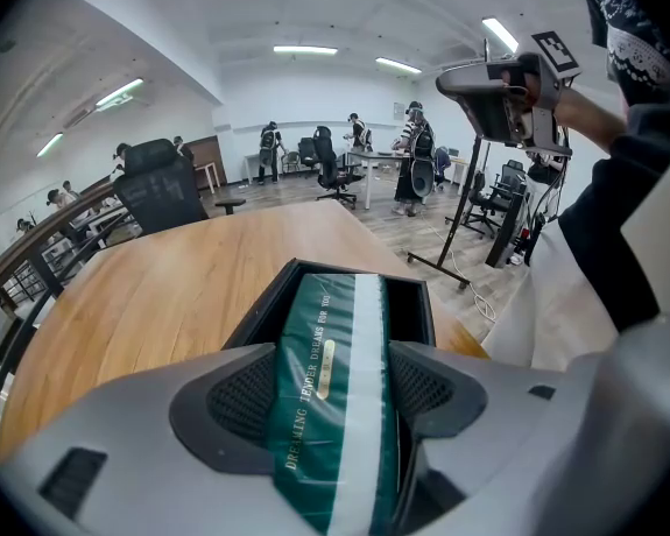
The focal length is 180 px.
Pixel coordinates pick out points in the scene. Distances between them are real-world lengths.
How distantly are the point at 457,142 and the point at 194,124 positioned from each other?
7.09 meters

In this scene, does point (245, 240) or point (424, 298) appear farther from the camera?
point (245, 240)

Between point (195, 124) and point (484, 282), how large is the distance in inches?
255.33

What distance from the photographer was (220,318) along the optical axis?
0.739 ft

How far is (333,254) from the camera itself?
0.35m

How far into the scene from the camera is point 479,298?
47.72 inches

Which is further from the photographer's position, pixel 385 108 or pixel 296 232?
pixel 385 108

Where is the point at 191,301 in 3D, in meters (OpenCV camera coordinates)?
(-0.238, 0.058, 0.243)

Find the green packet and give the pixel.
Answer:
(324,347)

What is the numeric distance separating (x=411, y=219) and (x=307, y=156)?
11.753ft

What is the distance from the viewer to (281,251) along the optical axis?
35.6 centimetres

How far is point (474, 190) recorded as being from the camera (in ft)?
6.25

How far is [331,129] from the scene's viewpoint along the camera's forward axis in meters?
4.29

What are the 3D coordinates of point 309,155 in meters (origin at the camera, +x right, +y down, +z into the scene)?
(-0.702, -3.102, 4.296)

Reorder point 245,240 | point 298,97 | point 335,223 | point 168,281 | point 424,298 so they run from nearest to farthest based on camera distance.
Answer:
point 424,298 < point 168,281 < point 245,240 < point 335,223 < point 298,97

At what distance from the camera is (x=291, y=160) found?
4490 millimetres

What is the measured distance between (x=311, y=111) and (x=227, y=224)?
5315mm

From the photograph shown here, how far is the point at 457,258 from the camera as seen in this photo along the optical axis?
1628 mm

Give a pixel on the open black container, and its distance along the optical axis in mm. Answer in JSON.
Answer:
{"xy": [262, 305], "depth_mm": 133}
